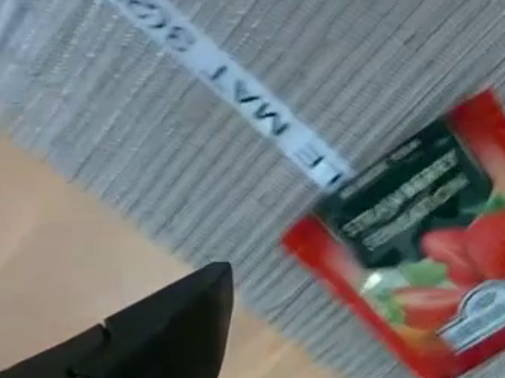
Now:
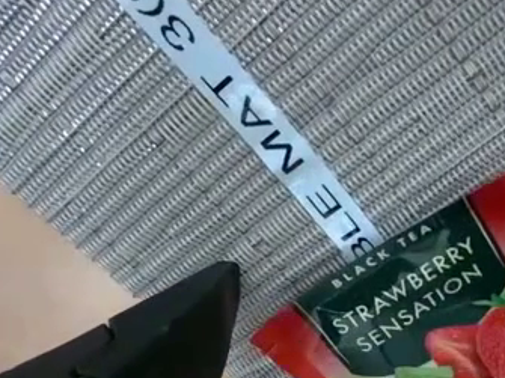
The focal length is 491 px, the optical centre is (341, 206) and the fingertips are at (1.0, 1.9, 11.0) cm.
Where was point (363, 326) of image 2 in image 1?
[368, 230]
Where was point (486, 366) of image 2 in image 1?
[475, 263]
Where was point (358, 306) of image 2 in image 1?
[363, 212]
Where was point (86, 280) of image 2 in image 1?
[134, 246]
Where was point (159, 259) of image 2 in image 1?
[187, 221]
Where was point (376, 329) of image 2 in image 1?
[378, 231]
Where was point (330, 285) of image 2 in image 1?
[338, 197]
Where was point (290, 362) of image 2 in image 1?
[309, 261]
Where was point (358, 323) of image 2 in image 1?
[363, 227]
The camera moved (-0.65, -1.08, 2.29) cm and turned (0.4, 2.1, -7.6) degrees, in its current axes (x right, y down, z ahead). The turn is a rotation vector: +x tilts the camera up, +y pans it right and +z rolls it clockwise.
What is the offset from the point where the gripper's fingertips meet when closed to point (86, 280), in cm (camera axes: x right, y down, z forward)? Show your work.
In image 1: (134, 246)
Lens distortion: small
Without the rotation = (134, 246) rotated by (-0.4, -2.1, 7.6) degrees = (109, 221)
Shift in y = 221 - 280 = -59 px
Pixels from centre = 221 - 206 = 15 px
Depth = (focal length × move down - pixels from centre × move ahead) / shift = (491 × (-1.08) - 15 × 2.29) / (-59) = (-530.28 - 34.35) / (-59) = -564.63 / (-59) = 9.6 cm
Right of the camera = (x - centre x) × depth / focal length = (86 - 341) × 9.6 / 491 = -5.0 cm
Down from the camera = (y - centre y) × depth / focal length = (280 - 206) × 9.6 / 491 = 1.4 cm
Offset = (right, down, depth) - fingertips = (-5.0, 1.4, 9.6) - (1.0, 1.9, 11.0) = (-6.0, -0.5, -1.4) cm
Between the fingers? no
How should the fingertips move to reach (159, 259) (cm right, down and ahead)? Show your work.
In image 1: (187, 221)
Lens distortion: small
Without the rotation = (187, 221) rotated by (-0.4, -2.1, 7.6) degrees = (166, 203)
Shift in y = 203 - 259 = -56 px
Pixels from centre = 203 - 206 = -3 px
Depth = (focal length × move down - pixels from centre × move ahead) / shift = (491 × (-1.08) - (-3) × 2.29) / (-56) = (-530.28 - (-6.87)) / (-56) = -523.41 / (-56) = 9.3 cm
Right of the camera = (x - centre x) × depth / focal length = (159 - 341) × 9.3 / 491 = -3.4 cm
Down from the camera = (y - centre y) × depth / focal length = (259 - 206) × 9.3 / 491 = 1.0 cm
Offset = (right, down, depth) - fingertips = (-3.4, 1.0, 9.3) - (1.0, 1.9, 11.0) = (-4.4, -0.9, -1.7) cm
Between the fingers? maybe
